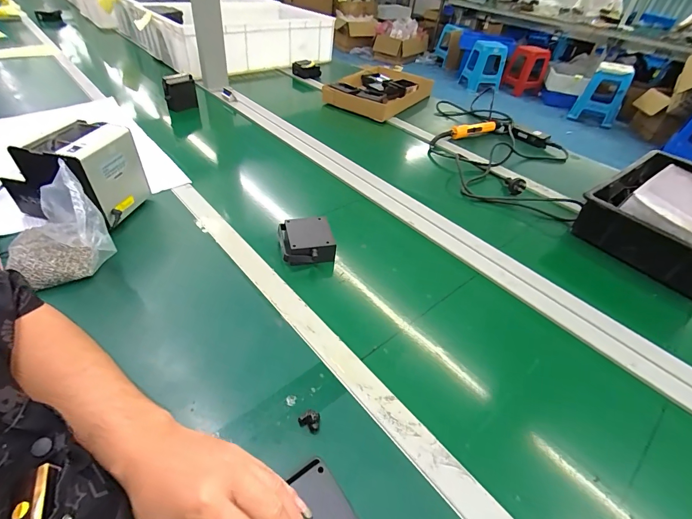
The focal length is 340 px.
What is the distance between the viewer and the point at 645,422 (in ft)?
1.461

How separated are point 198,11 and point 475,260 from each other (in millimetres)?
1161

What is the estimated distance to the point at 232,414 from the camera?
0.410 meters

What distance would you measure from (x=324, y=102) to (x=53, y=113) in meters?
0.814

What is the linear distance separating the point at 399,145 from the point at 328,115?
0.296 m

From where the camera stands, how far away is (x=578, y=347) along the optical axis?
509 mm

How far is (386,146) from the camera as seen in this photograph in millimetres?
1175

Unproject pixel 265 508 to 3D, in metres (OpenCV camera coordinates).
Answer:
(-0.064, 0.195, 0.268)

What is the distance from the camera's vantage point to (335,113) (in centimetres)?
121.3

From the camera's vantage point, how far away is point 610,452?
43.6 cm

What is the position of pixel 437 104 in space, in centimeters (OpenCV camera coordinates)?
(32.3, -55.2, 121.6)

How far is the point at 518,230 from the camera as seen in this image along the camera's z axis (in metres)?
0.834

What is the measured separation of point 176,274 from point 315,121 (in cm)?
92.6

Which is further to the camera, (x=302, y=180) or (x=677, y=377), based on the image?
(x=302, y=180)

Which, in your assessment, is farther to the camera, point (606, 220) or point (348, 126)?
point (348, 126)

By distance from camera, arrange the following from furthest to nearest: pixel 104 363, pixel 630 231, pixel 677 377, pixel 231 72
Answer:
pixel 231 72
pixel 630 231
pixel 677 377
pixel 104 363

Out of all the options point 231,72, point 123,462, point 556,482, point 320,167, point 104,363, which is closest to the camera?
point 123,462

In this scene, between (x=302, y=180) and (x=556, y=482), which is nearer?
(x=556, y=482)

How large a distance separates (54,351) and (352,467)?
1.083ft

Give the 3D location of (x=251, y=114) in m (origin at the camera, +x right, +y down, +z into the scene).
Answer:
(-0.297, -0.456, 1.053)

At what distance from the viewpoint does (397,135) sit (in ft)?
3.689

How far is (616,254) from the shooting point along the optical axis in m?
0.700

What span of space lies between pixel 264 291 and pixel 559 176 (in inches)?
37.17
